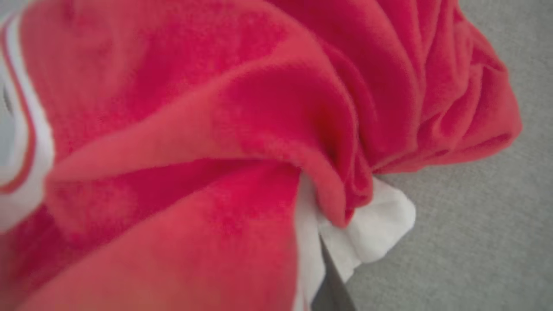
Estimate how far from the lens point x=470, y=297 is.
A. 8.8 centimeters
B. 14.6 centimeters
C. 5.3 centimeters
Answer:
A.
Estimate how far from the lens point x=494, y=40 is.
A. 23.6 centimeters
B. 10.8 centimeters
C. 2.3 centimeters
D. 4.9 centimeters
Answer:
B.
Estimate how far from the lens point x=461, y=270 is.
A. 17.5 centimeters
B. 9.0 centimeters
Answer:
B.
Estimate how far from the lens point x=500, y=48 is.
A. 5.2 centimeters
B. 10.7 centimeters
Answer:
B.
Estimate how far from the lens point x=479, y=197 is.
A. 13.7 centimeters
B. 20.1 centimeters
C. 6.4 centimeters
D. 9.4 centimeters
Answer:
D.
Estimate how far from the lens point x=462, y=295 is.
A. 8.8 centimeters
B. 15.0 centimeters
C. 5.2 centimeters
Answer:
A.
